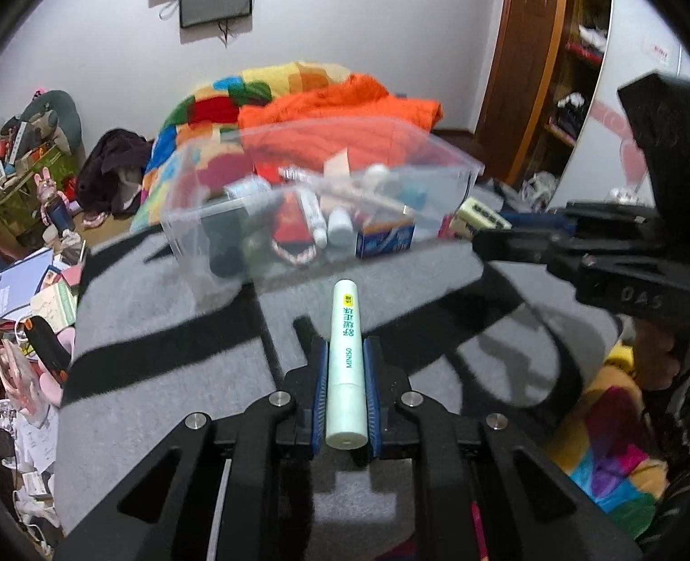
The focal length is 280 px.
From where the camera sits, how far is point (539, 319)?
7.35 inches

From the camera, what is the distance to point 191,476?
4.5 cm

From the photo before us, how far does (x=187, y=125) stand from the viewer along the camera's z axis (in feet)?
1.98

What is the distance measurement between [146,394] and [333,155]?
0.31 meters

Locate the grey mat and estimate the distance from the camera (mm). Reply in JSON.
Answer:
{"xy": [167, 345], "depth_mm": 157}

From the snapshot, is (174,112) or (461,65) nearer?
(174,112)

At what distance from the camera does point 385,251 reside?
0.23m

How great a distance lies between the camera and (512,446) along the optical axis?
54mm

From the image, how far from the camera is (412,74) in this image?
1574 mm

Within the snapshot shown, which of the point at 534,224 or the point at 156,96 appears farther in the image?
the point at 156,96

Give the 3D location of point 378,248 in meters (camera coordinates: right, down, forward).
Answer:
(0.028, -0.026, 0.225)

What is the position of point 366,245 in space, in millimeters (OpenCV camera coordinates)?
(17, -28, 217)

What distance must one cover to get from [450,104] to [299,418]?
252.1 cm

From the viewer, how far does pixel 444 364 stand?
0.526 feet

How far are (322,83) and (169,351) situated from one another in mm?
932

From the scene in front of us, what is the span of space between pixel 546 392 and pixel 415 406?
0.14 metres

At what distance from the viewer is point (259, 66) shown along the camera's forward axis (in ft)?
3.99

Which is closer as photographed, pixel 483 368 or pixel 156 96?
pixel 483 368
